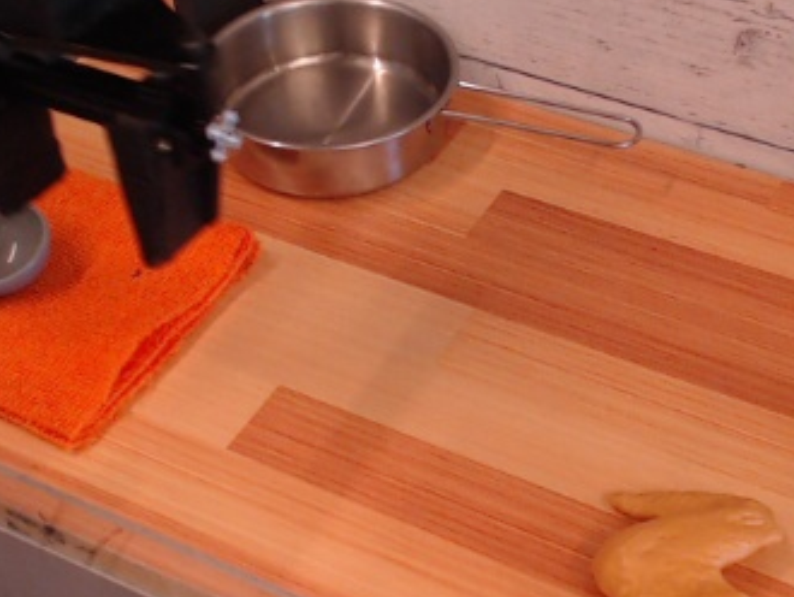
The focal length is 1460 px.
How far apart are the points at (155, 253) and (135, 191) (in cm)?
2.1
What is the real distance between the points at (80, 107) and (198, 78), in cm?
4.2
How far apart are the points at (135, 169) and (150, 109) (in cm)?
1.7
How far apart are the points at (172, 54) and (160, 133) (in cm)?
2.2
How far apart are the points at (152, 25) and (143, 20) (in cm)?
0.4
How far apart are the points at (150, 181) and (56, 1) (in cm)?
4.8
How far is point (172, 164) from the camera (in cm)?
36.9
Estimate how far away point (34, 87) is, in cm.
38.4
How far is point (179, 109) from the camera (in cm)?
36.5
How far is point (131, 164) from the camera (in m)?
0.37
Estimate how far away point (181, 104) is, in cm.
36.1
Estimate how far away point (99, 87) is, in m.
0.37
